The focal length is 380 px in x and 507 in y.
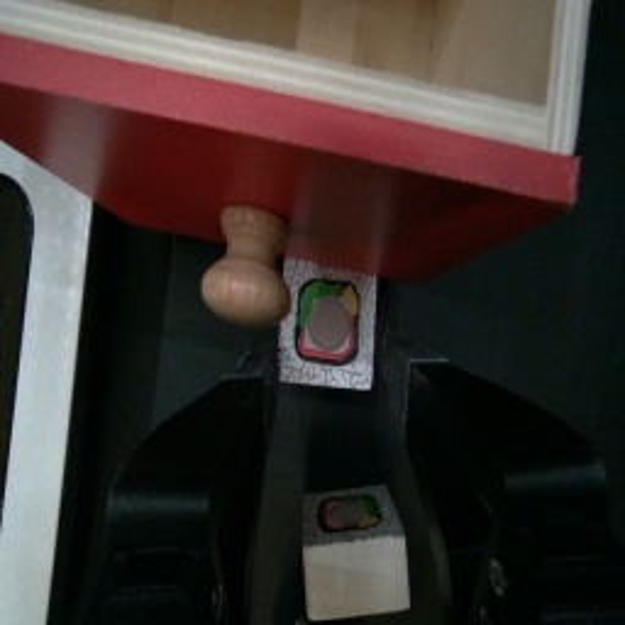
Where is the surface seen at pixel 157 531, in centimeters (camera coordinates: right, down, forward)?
(-2.8, 3.0, 7.0)

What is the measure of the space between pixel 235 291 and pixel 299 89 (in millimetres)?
43

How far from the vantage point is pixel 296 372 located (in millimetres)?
149

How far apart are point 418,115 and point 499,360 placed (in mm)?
128

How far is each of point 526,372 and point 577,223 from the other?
54 mm

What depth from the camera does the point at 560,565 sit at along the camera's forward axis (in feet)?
0.216

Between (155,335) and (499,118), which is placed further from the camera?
(155,335)

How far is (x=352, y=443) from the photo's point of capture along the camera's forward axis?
0.168 metres

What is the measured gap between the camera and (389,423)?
16.7 cm

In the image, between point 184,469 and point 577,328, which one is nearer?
point 184,469

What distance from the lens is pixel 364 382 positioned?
0.149m

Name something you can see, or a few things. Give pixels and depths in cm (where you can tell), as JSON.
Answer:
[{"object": "drawer", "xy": [294, 150]}, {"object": "small round wooden knob", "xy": [240, 286], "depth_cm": 9.5}]

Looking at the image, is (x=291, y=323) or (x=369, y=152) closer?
(x=369, y=152)

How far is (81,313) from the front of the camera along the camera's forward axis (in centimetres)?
13.8

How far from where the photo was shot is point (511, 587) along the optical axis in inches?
2.74

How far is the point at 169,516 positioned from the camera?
70mm

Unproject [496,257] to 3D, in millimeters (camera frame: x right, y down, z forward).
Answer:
(81, -19, 167)

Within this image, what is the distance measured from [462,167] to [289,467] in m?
0.130
